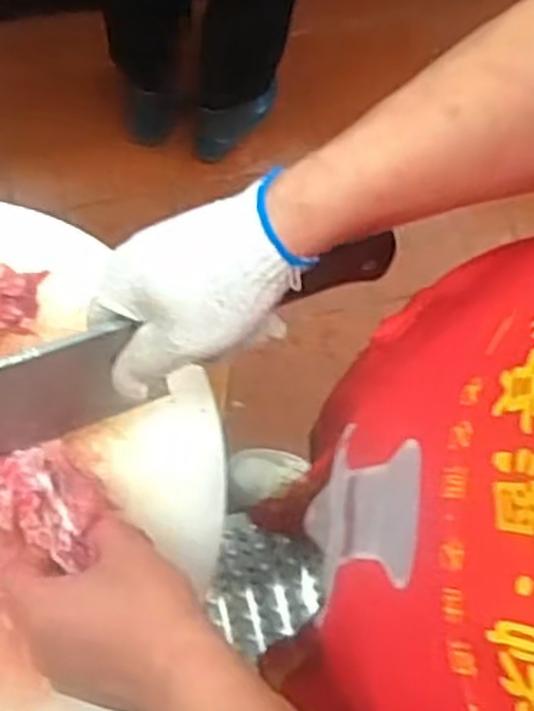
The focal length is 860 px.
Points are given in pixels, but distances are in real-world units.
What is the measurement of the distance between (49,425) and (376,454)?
0.221 meters

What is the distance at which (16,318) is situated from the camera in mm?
578

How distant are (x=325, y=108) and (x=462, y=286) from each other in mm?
1291

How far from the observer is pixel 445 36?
5.659 ft

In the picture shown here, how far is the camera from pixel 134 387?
1.611 ft

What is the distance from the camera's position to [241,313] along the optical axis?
1.455 ft

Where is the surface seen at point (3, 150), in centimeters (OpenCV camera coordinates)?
(-52.2, -40.6, 163.7)

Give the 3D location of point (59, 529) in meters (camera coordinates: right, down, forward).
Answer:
(-0.125, 0.103, 0.515)

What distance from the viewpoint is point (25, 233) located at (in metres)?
0.617

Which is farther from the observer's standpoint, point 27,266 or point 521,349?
point 27,266

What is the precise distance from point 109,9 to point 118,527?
4.360 ft

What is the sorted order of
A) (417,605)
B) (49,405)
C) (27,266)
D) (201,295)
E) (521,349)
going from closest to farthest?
(521,349) → (417,605) → (201,295) → (49,405) → (27,266)

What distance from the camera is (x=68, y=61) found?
1.597 meters

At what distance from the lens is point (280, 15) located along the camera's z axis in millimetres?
1420

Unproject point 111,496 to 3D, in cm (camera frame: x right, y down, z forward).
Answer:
(-10.3, 9.1, 56.5)

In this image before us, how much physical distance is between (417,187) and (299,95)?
1.326 meters

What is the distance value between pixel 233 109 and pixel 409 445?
46.72 inches

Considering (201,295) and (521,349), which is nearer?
(521,349)

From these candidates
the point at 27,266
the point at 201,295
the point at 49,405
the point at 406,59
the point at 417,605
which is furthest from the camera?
the point at 406,59

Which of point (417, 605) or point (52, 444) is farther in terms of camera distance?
point (52, 444)

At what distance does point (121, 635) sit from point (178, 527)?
12.0 cm

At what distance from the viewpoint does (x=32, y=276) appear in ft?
1.975

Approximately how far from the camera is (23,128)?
1.627 metres
